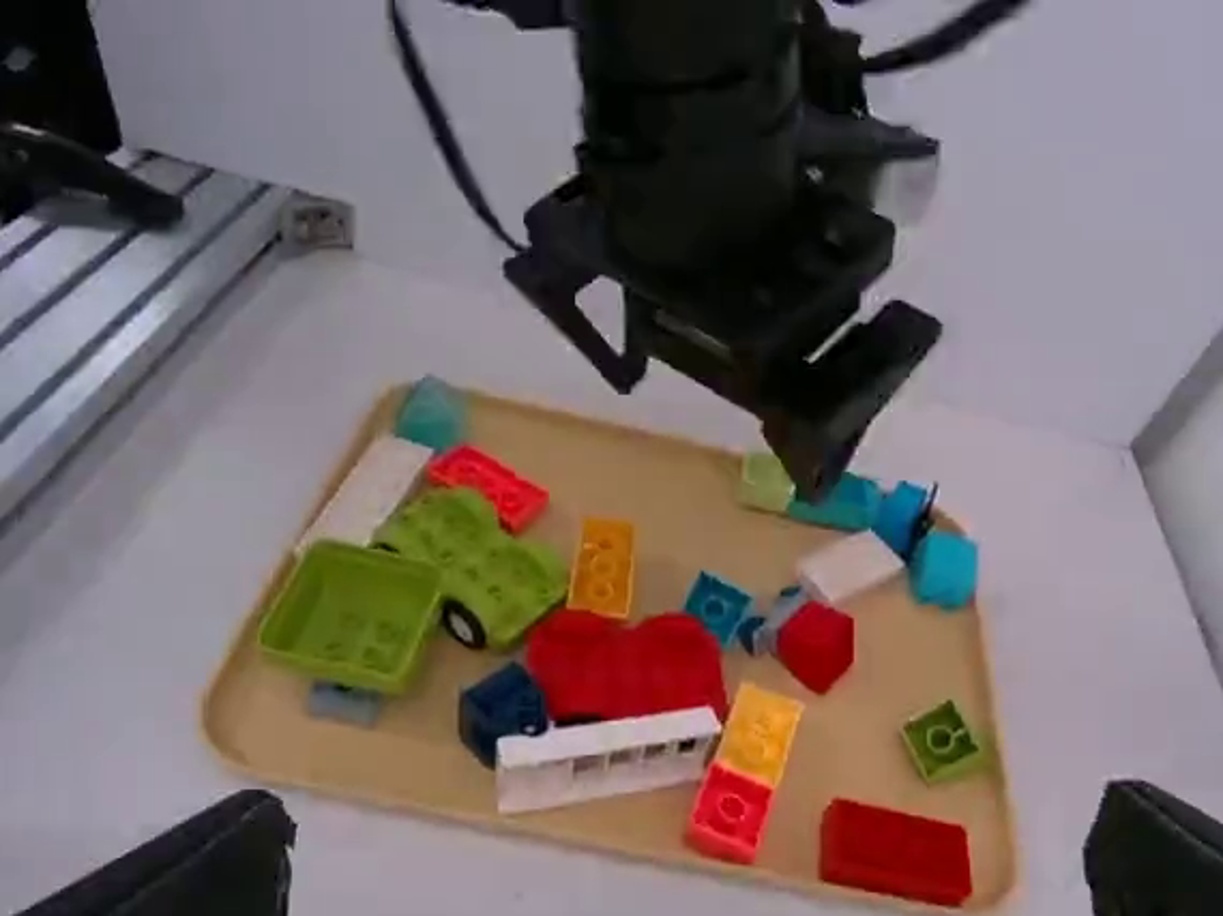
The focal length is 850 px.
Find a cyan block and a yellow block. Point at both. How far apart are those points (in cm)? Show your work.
Cyan block: pixel (947, 558), depth ~ 50.0 cm
Yellow block: pixel (756, 745), depth ~ 39.3 cm
Gap in the image plane ~ 14.7 cm
Depth gap = 50.0 - 39.3 = 10.7 cm
Total distance = sqrt(gap in the image plane**2 + depth gap**2) = sqrt(14.7**2 + 10.7**2) = 18.2 cm
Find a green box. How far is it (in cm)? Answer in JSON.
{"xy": [350, 621], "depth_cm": 39.4}
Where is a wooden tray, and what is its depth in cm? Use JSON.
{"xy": [666, 483], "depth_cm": 52.9}
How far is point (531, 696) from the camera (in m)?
0.374
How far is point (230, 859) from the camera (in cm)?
8.3
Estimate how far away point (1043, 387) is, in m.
0.651
